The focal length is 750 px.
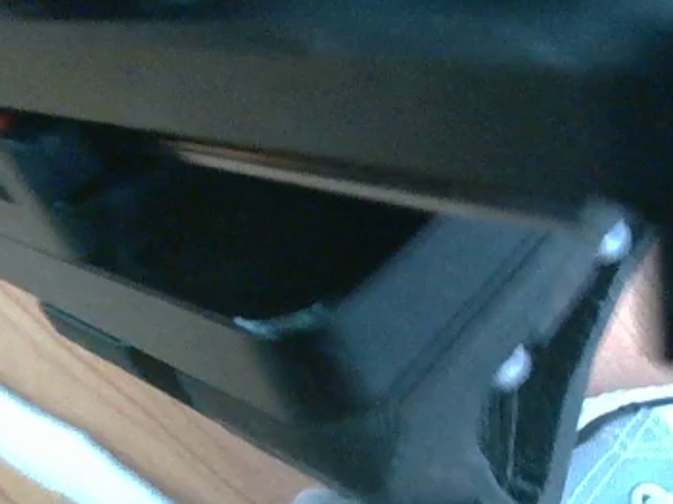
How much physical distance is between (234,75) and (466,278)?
0.02 meters

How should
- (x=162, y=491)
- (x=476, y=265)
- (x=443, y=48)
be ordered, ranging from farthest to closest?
1. (x=162, y=491)
2. (x=476, y=265)
3. (x=443, y=48)

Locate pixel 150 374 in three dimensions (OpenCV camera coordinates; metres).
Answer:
(-0.019, 0.013, 0.080)

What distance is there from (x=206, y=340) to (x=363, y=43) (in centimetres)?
2.8

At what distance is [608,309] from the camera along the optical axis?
0.10 m

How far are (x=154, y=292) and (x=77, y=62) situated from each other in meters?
0.02

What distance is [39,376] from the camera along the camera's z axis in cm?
15.9

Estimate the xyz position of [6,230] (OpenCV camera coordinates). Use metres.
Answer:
(-0.030, -0.002, 0.073)

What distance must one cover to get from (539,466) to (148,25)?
0.287 ft

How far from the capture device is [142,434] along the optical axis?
163 mm

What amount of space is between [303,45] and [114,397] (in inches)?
5.57

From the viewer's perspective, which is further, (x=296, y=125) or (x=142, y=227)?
(x=142, y=227)

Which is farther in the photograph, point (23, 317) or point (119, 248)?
point (23, 317)

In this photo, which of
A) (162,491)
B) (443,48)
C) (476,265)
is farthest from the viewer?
(162,491)

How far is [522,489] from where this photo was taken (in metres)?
0.11

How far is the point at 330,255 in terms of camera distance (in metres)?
0.05

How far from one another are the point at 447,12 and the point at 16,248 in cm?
5.4

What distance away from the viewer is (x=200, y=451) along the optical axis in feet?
0.55

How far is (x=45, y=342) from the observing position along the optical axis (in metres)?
0.16

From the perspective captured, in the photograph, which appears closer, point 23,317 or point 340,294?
point 340,294

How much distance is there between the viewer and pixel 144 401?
0.17m

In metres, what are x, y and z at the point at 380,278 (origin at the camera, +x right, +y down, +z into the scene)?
(0.003, 0.002, 0.050)

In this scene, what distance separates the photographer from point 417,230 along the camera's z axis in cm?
5.3
